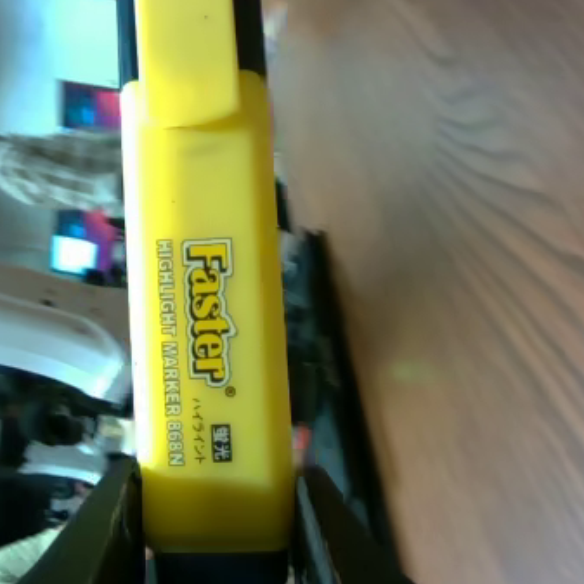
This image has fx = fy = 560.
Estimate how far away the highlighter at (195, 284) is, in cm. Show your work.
Physical size ≈ 2.3 cm
Edges: (128, 289), (279, 280)
Apparent size = √((279 - 128)² + (289 - 280)²) = 151 px
Depth = focal length × physical size / apparent size = 560 × 2.3 / 151 = 8.5 cm
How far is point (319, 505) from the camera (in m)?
0.07
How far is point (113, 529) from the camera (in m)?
0.07
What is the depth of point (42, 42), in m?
3.50
